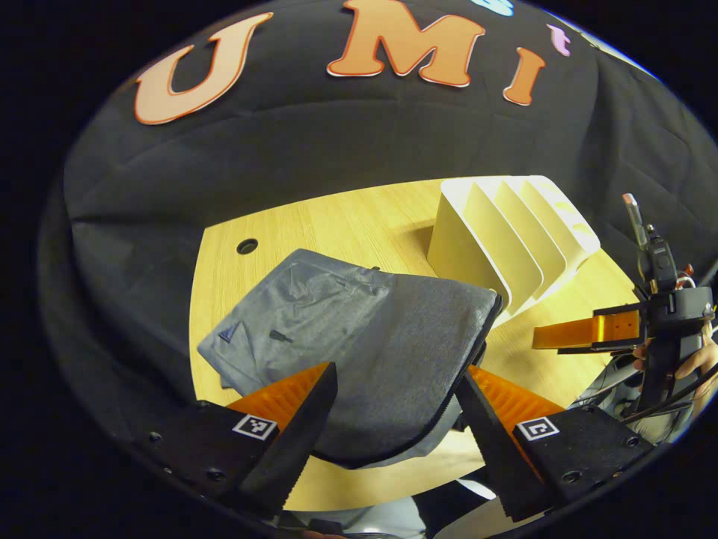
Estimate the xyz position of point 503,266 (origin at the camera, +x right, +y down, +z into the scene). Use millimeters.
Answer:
(269, -7, 388)

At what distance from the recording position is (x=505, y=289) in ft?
0.922

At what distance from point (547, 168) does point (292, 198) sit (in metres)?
1.142

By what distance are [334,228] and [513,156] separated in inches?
30.91

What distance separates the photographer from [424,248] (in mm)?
537

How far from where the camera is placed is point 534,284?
1.050 feet

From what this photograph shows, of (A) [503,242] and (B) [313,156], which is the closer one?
(A) [503,242]

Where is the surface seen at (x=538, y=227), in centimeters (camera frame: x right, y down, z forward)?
(34.8, -9.7, 36.5)

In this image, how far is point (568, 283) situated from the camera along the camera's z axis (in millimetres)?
439

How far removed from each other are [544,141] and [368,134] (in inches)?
30.47

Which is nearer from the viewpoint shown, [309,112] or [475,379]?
[475,379]

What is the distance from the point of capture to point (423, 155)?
63.8cm

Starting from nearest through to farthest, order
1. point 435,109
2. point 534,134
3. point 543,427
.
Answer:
point 543,427
point 435,109
point 534,134

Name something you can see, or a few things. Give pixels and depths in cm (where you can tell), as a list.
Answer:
- cream bookshelf (506, 239): 36.1 cm
- grey schoolbag (364, 329)
- wooden table (334, 217): 62.1 cm

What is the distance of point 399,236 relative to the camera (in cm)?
56.4

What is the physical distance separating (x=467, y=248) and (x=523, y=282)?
131 mm

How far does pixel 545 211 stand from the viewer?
0.412 meters

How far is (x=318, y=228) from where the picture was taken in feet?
1.949
